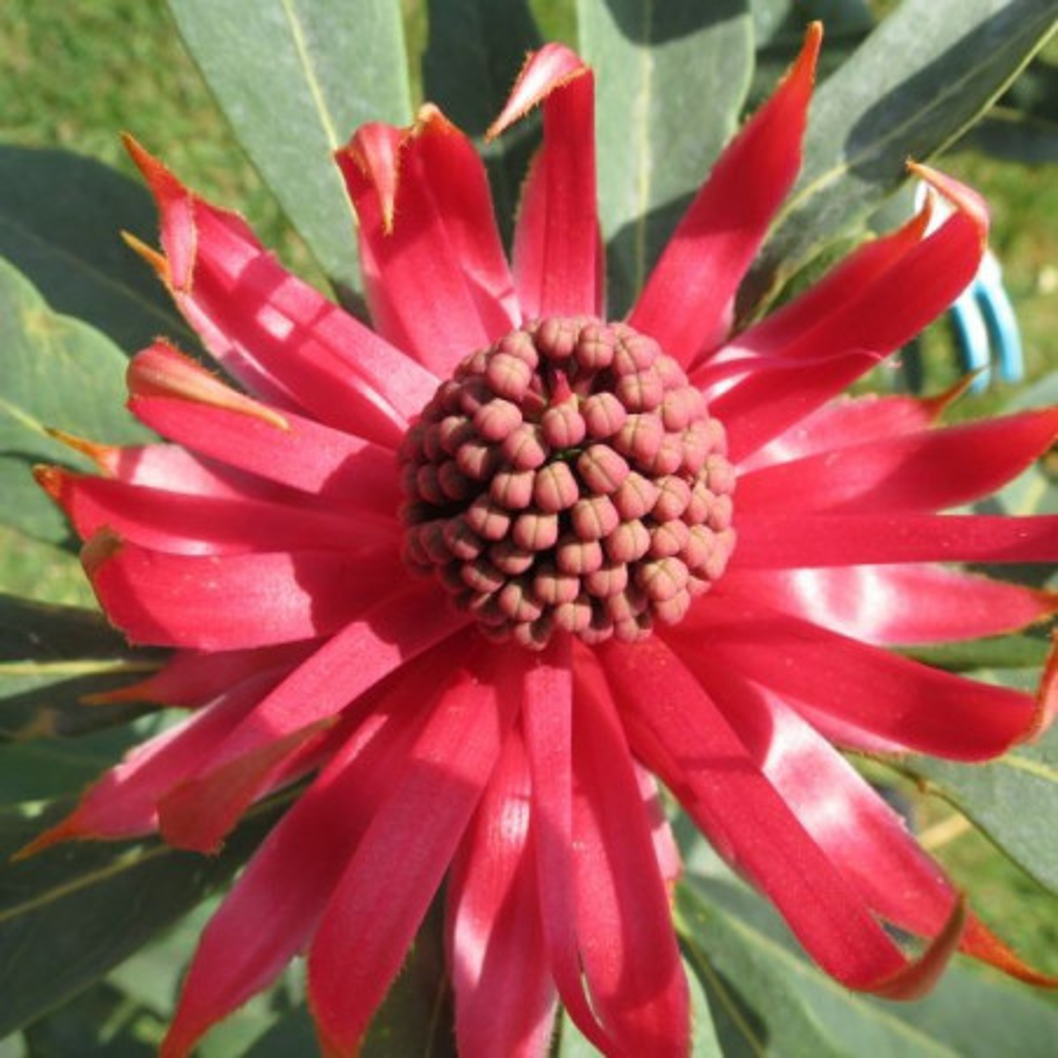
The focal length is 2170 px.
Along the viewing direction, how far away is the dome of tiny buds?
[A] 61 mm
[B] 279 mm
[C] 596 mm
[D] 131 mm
B
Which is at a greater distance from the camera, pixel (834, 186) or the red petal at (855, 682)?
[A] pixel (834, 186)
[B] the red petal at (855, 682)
A
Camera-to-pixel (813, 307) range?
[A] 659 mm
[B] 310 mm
B
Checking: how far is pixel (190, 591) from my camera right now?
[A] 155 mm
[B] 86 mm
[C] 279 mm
C
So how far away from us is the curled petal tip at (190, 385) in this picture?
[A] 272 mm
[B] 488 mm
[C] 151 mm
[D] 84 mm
A
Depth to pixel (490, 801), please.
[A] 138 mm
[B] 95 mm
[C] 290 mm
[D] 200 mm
C
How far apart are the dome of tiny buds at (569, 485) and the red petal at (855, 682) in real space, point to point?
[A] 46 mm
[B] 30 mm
A
